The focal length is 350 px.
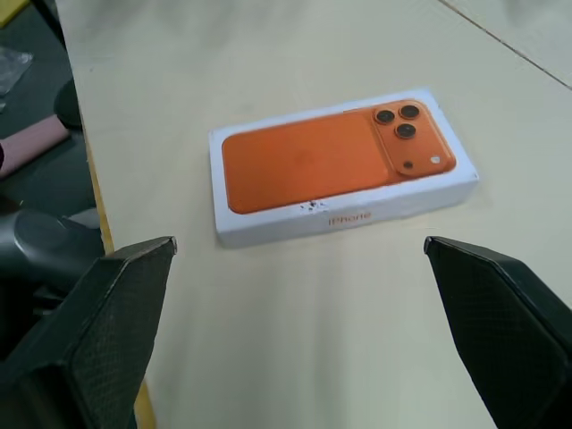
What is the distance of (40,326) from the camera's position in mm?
58

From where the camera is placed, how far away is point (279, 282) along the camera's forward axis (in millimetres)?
220

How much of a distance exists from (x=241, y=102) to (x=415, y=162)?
164 millimetres

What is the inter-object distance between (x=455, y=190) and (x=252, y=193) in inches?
5.08

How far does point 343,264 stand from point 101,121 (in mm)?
270

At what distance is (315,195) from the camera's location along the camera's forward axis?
0.221 m

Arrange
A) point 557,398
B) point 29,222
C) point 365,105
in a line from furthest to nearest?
point 29,222 > point 365,105 > point 557,398

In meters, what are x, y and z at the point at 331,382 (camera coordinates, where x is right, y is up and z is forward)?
(0.027, -0.090, 0.188)

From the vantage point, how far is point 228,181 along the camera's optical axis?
0.234 m

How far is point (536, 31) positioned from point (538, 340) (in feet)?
1.215

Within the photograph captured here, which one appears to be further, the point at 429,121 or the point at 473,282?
the point at 429,121

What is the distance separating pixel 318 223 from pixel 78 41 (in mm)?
384

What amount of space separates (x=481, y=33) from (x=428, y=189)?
0.212 meters

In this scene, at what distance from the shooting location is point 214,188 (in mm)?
233

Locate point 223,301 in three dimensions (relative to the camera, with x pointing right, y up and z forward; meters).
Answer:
(-0.036, -0.054, 0.220)

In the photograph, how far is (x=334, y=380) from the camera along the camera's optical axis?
0.615 feet

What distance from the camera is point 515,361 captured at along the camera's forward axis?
6.5 centimetres

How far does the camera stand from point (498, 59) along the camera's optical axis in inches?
11.99

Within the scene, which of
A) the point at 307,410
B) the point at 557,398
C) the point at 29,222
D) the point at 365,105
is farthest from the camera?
the point at 29,222

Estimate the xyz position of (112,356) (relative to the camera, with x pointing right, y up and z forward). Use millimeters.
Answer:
(-31, -26, 64)

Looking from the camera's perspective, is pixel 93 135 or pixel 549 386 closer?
pixel 549 386

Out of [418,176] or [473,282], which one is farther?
[418,176]

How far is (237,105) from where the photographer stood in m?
0.313
